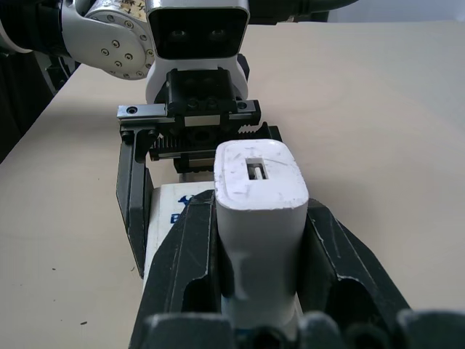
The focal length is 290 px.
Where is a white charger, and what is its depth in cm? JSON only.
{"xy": [260, 188], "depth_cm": 6.9}
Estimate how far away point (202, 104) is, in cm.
14.5
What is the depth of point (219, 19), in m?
0.127
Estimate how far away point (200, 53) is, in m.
0.149
